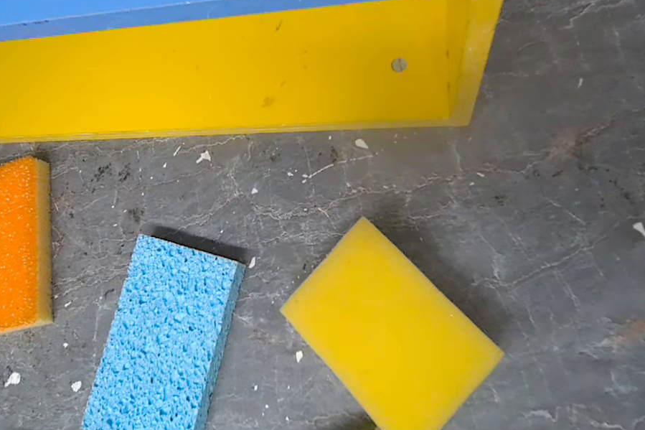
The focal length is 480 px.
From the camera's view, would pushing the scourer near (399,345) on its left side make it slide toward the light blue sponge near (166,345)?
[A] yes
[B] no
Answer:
[B]
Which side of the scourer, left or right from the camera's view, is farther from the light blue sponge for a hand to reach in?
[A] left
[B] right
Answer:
[B]
